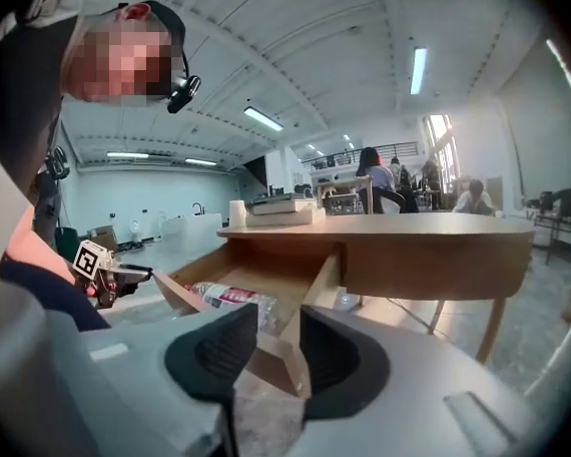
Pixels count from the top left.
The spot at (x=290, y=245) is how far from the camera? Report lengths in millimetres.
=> 396mm.
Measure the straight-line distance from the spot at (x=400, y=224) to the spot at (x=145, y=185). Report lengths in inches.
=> 249.6in.
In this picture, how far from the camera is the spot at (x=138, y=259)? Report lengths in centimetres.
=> 187.7cm.
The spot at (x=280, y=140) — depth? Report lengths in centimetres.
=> 459.6cm.
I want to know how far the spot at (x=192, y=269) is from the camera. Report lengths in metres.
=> 0.348m.
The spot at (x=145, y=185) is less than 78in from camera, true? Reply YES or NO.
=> NO.
